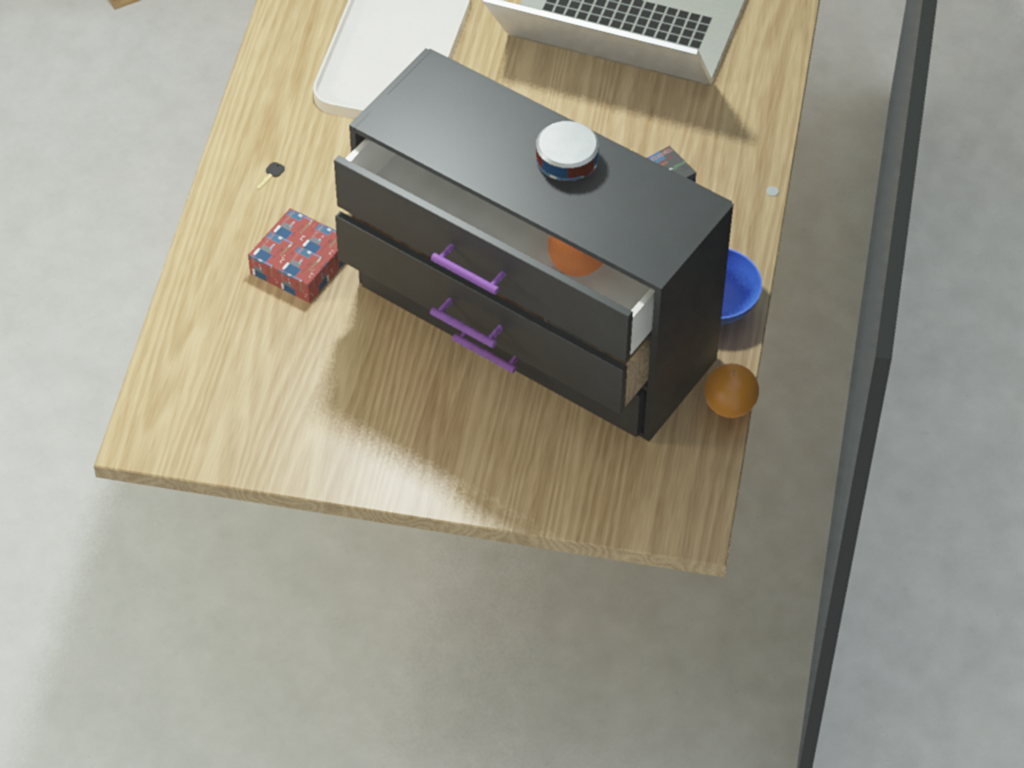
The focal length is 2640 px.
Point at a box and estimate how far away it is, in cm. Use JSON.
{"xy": [296, 255], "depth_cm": 388.9}
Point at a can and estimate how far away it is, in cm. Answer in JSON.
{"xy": [567, 151], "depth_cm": 357.1}
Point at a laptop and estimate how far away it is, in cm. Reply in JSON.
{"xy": [634, 16], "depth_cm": 423.7}
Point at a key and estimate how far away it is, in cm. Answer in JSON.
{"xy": [272, 172], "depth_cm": 404.3}
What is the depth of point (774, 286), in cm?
476.0
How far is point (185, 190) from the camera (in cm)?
489.2
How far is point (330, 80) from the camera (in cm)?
416.1
